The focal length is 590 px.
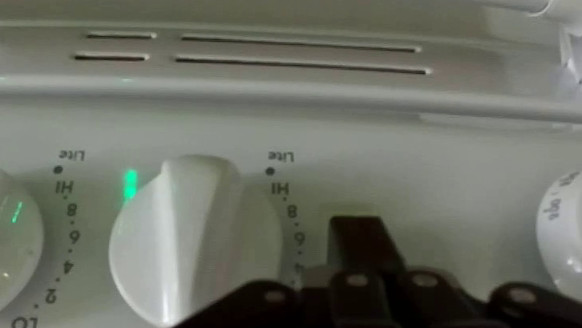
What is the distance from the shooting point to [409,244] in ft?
0.61

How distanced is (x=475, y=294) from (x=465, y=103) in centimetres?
8.9

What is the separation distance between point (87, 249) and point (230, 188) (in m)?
0.05

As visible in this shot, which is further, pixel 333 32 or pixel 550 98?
pixel 333 32

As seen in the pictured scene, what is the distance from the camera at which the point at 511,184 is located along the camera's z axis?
0.20 m

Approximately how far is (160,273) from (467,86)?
15.7 cm

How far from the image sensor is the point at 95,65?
0.24m

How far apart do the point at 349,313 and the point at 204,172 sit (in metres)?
0.07

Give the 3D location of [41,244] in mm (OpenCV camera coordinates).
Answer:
(-74, 24, 169)

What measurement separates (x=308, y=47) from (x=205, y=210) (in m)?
0.13

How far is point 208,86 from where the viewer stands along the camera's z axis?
0.759 ft

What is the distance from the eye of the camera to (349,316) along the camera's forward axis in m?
0.11

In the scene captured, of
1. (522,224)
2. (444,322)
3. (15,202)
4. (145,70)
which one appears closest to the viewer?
(444,322)

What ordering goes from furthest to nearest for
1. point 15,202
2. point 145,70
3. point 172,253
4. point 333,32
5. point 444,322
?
point 333,32 > point 145,70 > point 15,202 > point 172,253 > point 444,322

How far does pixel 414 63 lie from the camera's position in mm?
264

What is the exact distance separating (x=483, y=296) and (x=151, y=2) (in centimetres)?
21.3

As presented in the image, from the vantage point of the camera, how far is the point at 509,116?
243 millimetres

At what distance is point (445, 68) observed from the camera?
26.3 cm

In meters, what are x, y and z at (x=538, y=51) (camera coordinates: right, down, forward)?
(0.115, -0.052, 0.288)

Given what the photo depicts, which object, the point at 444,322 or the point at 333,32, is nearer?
the point at 444,322

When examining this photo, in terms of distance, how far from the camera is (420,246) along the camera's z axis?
0.18 m

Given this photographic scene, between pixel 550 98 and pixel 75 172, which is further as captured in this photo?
pixel 550 98

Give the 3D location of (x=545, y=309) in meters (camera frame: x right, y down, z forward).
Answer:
(0.049, 0.028, 0.117)
